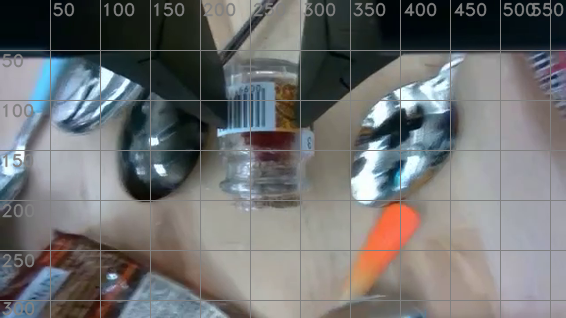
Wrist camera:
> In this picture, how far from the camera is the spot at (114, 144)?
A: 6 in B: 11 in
A: 6 in
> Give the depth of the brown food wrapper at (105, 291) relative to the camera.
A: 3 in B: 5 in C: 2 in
B: 5 in
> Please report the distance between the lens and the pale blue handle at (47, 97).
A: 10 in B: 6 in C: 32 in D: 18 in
B: 6 in
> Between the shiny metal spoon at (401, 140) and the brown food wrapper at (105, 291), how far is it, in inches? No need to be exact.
6 in
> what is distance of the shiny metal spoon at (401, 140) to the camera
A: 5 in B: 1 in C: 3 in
A: 5 in
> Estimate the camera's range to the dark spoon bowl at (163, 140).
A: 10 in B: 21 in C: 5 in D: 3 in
C: 5 in
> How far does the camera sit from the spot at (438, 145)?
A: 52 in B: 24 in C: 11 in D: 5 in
D: 5 in
